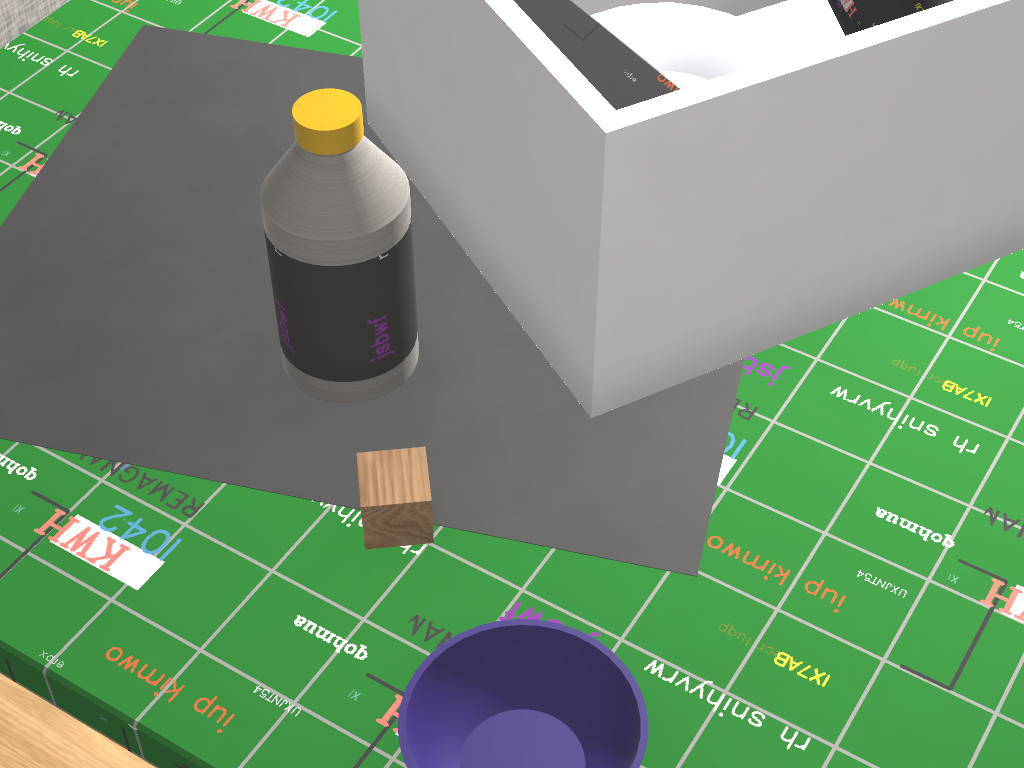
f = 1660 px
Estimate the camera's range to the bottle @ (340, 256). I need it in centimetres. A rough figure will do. 73
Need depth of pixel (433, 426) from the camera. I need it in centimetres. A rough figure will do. 79
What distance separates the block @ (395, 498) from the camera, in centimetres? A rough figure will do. 72
